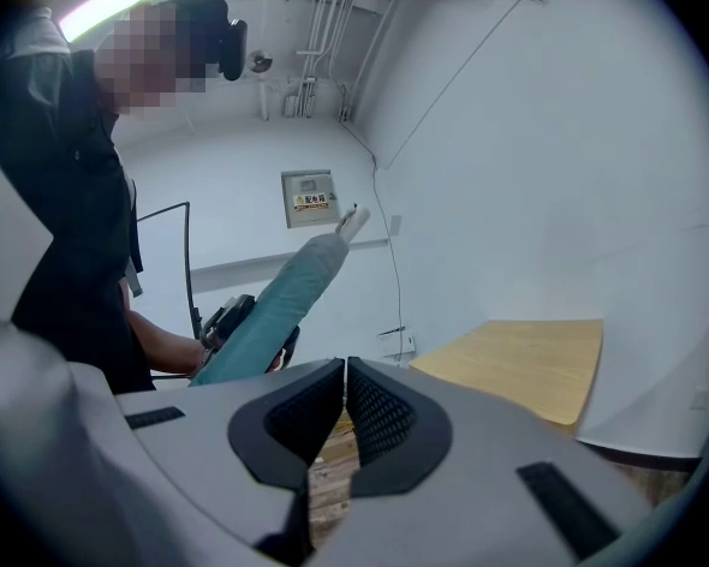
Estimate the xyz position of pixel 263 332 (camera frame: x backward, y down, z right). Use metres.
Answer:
(-0.191, 0.056, -0.103)

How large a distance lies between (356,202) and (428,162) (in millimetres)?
689

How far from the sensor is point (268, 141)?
4.376 feet

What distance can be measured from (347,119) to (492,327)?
7.658 ft

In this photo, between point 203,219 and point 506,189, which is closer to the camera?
point 506,189

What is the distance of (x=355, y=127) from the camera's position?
159.6cm

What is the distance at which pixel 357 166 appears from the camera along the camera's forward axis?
155.4cm

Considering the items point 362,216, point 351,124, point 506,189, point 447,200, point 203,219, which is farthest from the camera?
point 351,124

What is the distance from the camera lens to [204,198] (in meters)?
1.156

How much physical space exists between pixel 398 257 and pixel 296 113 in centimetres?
182.8

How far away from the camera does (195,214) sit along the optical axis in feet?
3.703

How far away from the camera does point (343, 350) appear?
55.79 inches

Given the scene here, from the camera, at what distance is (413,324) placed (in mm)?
1575

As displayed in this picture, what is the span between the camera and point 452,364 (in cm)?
59.6

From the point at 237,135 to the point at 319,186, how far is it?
1.031m

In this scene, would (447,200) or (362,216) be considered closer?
(362,216)

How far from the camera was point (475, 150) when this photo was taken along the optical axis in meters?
0.725

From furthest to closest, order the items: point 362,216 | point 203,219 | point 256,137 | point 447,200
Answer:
point 256,137 → point 203,219 → point 447,200 → point 362,216

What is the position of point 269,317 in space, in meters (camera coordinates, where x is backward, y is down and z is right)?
(-0.197, 0.040, -0.098)

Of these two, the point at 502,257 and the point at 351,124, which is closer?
the point at 502,257

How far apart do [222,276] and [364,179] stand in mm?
1516

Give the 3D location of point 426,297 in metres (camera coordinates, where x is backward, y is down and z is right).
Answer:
(-1.378, 0.112, 0.562)

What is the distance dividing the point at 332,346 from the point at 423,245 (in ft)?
3.441
